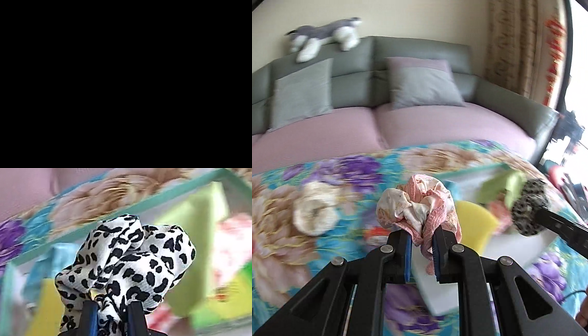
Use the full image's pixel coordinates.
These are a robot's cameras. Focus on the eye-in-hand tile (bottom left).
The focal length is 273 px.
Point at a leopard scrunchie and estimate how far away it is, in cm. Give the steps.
Location: (126, 261)
Opposite edges: (81, 247), (156, 308)
Apparent size = √((156 - 81)² + (308 - 247)²) = 97 px
True size ≈ 4.7 cm
Distance from the camera = focal length · true size / apparent size = 273 · 4.7 / 97 = 13.2 cm
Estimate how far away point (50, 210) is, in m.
0.44
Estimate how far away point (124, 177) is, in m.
0.42
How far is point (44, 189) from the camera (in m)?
0.58
